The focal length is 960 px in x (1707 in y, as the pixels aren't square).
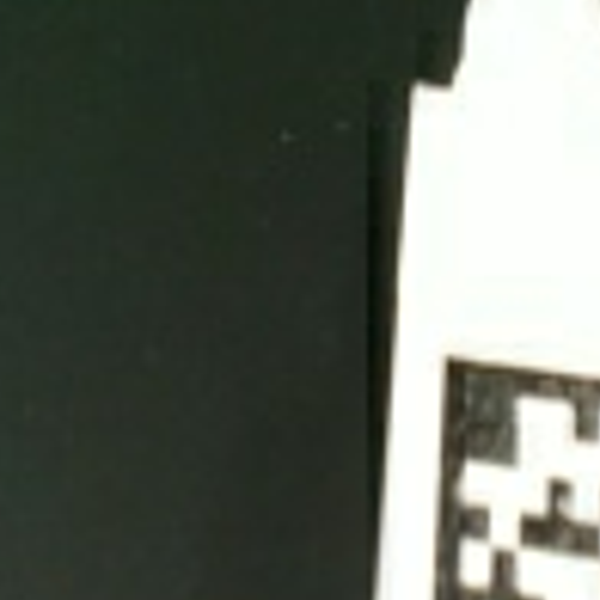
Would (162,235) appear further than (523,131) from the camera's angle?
Yes

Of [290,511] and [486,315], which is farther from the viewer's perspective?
[290,511]

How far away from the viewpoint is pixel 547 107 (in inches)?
4.17

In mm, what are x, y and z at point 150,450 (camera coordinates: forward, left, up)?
(131, 20, -11)

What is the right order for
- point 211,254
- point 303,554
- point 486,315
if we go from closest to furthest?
point 486,315 → point 303,554 → point 211,254

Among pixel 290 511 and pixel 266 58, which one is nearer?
pixel 290 511

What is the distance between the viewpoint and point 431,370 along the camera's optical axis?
0.093m

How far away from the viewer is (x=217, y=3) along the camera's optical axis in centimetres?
17.0

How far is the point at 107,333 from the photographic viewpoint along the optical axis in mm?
140

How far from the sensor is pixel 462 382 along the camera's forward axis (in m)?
0.092

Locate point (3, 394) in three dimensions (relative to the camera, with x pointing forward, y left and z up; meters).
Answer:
(0.137, 0.041, -0.007)

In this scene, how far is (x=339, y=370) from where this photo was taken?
13.4 centimetres

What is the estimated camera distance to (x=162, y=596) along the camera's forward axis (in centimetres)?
12.1

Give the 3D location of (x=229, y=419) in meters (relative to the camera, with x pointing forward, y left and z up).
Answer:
(0.132, 0.009, -0.009)

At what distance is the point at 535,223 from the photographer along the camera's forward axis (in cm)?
9.9

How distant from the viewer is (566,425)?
0.089 metres

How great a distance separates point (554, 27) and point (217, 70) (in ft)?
0.202

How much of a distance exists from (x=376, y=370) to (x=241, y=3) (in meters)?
0.055

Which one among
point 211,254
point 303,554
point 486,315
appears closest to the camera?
point 486,315

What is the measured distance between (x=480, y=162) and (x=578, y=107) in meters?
0.012

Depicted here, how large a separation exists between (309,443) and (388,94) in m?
0.043
